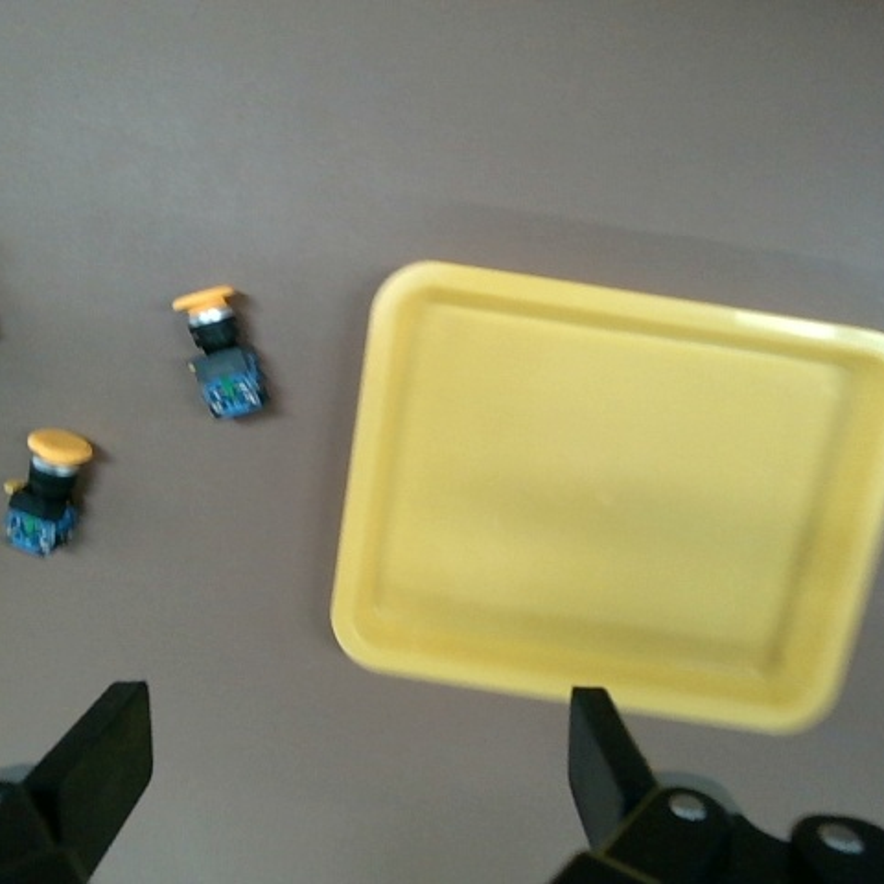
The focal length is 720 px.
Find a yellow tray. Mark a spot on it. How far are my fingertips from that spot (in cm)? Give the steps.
Where the fingertips would meet: pixel (368, 704), depth ~ 16.4 cm
Yellow tray: pixel (625, 492), depth ~ 47.0 cm
Forward = object depth - fingertip depth = 47.0 - 16.4 = 30.6 cm
Right of the fingertips ~ 14.9 cm
Down from the fingertips ~ -2.8 cm
Distance = sqrt(forward**2 + right**2 + down**2) = sqrt(30.6**2 + 14.9**2 + (-2.8)**2) = 34.1 cm
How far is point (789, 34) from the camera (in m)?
0.415
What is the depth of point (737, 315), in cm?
42.4
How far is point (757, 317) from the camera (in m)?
0.424
